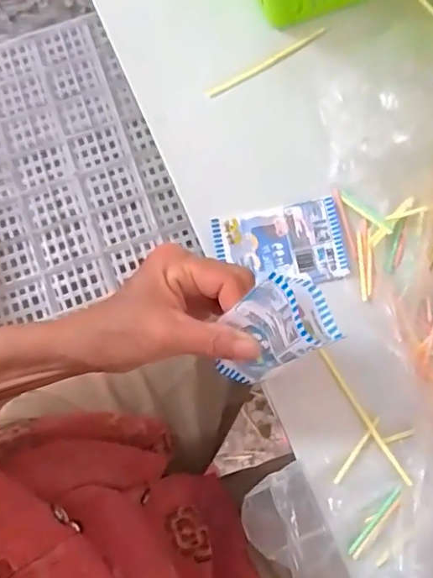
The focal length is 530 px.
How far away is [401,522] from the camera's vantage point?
1.188 feet

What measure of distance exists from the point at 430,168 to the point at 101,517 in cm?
36.6

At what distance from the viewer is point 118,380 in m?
0.563

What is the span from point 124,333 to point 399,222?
0.251m

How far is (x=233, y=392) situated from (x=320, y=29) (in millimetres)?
378

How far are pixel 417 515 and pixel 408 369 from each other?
105mm

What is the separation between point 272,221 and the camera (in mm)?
450

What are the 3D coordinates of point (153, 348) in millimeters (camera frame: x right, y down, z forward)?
(-34, 37, 314)

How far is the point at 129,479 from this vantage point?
0.415m

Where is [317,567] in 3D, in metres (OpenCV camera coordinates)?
(0.074, 0.199, 0.357)

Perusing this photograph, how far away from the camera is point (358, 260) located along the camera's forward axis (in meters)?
0.430

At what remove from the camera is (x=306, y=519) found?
371 mm

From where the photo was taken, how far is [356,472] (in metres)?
0.382

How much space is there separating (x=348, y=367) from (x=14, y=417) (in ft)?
1.115

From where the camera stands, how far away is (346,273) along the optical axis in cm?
43.2

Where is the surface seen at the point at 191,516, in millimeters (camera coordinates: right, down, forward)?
(-18, 200, 450)

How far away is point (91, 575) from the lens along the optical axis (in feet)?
0.932
